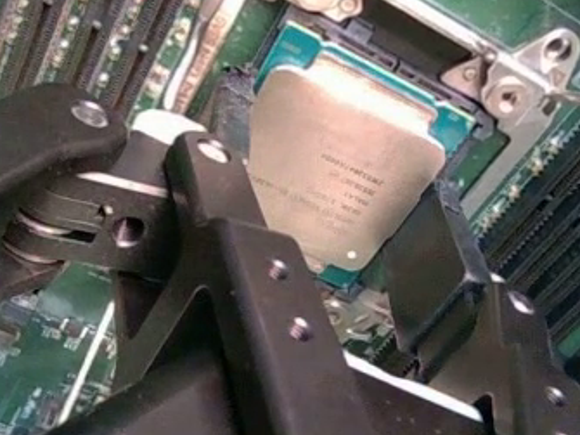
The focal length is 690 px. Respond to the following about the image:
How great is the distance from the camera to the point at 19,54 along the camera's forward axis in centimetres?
13.9

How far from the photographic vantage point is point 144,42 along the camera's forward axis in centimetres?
13.9

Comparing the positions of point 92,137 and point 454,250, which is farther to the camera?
point 454,250

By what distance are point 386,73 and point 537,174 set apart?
1.78 inches

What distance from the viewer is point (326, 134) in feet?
0.47

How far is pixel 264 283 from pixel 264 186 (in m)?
0.07

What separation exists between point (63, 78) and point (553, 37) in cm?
10.2

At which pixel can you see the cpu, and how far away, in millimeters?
(340, 137), 143 millimeters

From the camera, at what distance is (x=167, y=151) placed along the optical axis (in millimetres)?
111

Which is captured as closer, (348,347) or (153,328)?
(153,328)

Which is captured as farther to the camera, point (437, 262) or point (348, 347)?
point (348, 347)

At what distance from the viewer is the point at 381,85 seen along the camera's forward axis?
0.464 feet

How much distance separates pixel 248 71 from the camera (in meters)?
0.14

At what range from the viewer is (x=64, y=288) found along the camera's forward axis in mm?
180

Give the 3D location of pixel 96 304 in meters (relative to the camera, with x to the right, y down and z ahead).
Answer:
(-0.052, 0.023, 0.183)

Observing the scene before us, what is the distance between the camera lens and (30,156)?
8.7 cm

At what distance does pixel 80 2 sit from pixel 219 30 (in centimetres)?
2.8

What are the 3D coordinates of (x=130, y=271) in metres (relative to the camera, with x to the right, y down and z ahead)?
(-0.026, 0.009, 0.110)
